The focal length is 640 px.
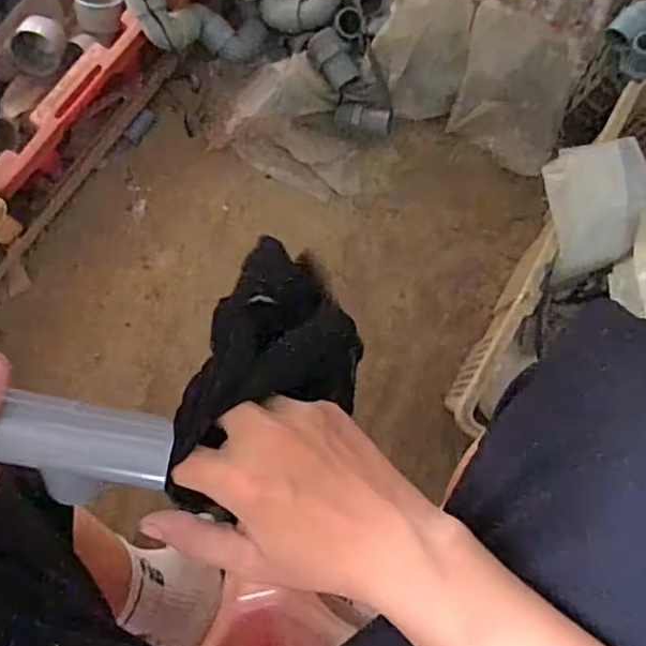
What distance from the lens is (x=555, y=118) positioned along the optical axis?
3.276 ft

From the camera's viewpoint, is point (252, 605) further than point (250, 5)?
No

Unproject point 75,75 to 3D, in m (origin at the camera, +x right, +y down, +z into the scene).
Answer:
(-0.331, -0.331, 0.831)

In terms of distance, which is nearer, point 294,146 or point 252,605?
point 252,605

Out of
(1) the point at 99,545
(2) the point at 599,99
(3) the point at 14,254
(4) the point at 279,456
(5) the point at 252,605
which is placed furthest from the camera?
(3) the point at 14,254

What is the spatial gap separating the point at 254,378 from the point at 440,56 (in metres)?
0.739

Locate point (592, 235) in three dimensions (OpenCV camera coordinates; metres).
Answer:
(0.299, -0.098, 0.717)

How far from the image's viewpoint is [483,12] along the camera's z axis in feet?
3.097

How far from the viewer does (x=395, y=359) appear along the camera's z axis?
0.942 metres

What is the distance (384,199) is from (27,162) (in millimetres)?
504

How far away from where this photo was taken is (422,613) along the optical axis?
289 mm

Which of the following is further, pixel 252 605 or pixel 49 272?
pixel 49 272

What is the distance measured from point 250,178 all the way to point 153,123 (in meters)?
0.169

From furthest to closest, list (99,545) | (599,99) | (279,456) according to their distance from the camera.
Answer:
(599,99)
(99,545)
(279,456)

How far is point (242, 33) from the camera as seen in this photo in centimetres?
93.3

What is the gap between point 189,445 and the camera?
0.290m

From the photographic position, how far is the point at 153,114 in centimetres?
95.8

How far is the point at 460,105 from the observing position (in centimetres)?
92.7

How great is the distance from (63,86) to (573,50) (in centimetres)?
76.6

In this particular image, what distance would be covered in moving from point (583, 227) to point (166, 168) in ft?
1.970

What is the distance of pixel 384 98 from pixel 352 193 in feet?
0.488

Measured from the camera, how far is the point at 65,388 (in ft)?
3.059

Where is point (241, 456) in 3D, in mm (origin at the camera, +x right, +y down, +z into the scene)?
(-36, 58, 287)
